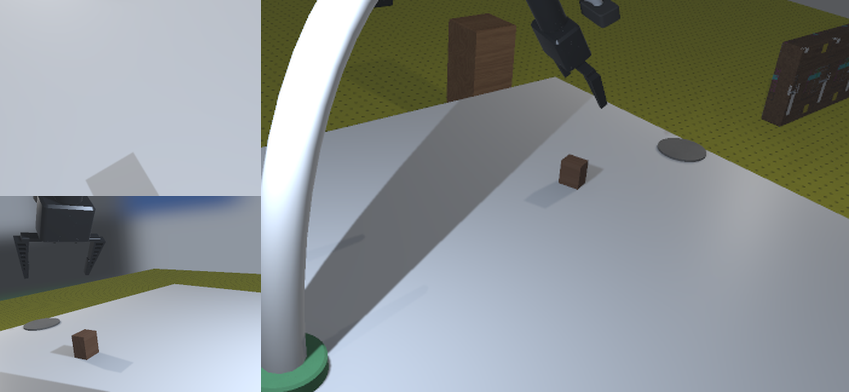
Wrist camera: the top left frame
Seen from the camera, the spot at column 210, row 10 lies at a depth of 31.6 cm.
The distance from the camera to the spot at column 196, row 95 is 29.1 cm.
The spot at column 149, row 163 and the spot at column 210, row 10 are 13.8 cm apart.
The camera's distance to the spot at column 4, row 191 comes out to 26.9 cm.
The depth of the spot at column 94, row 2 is 32.2 cm.
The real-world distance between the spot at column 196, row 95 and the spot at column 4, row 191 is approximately 15.9 cm.
